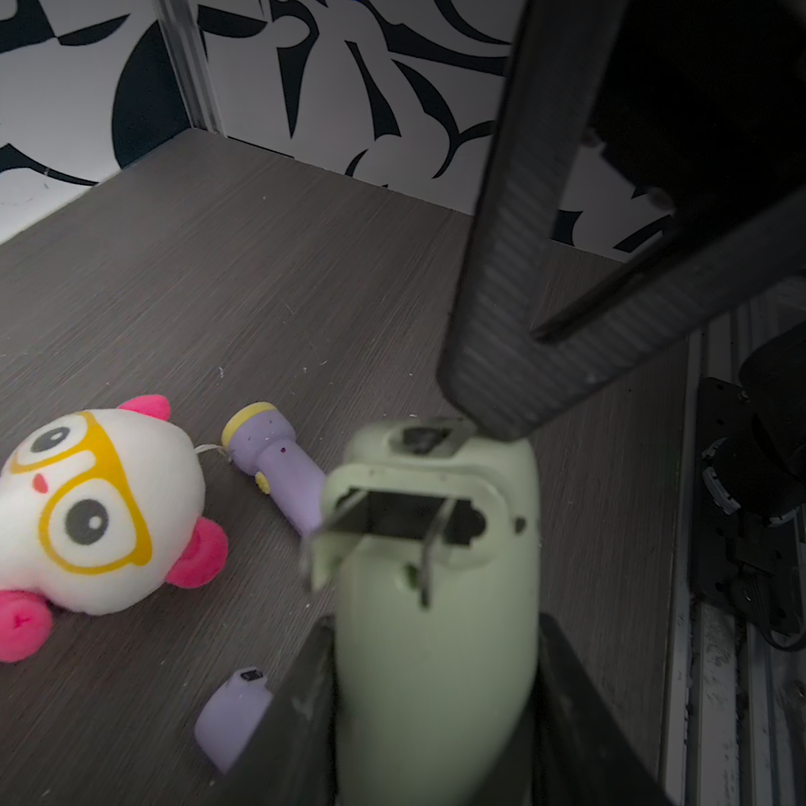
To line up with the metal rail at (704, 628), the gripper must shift right.
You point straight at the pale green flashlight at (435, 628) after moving 0.00 metres to the right and 0.03 metres up.
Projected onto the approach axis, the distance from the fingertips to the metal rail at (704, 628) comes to 0.14 metres.
